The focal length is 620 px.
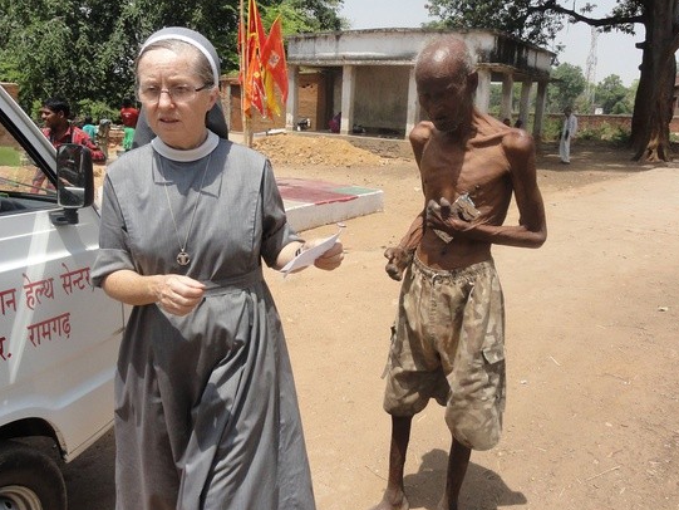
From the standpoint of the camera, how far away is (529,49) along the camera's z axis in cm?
1967

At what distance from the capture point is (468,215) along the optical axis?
2239 mm

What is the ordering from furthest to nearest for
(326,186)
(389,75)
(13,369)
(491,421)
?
(389,75), (326,186), (491,421), (13,369)

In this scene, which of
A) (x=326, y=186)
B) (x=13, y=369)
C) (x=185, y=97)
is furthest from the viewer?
(x=326, y=186)

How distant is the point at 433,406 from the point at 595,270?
3501 millimetres

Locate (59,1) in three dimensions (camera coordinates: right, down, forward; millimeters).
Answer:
(-9875, -8932, 21921)

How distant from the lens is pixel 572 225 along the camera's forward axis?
8534 millimetres

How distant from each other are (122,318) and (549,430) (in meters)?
2.27

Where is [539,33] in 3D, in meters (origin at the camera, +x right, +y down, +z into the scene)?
(7.49, -8.32, 22.98)

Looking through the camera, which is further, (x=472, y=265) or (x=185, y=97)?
(x=472, y=265)

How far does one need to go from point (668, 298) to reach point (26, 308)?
527 centimetres

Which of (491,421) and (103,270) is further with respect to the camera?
(491,421)

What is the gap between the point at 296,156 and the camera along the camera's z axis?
16.8m

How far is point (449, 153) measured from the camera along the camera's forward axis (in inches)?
90.7

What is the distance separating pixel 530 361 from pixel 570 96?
77.4 meters

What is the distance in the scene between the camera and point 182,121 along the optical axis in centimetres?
161

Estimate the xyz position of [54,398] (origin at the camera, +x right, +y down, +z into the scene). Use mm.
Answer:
(-949, 478, 2114)

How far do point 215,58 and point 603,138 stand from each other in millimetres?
29982

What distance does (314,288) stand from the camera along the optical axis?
5.58m

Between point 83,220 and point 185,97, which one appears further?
point 83,220

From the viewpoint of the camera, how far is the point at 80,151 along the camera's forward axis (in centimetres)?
199

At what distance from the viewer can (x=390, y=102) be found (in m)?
22.1

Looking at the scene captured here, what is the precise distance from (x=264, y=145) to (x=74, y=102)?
9408 mm
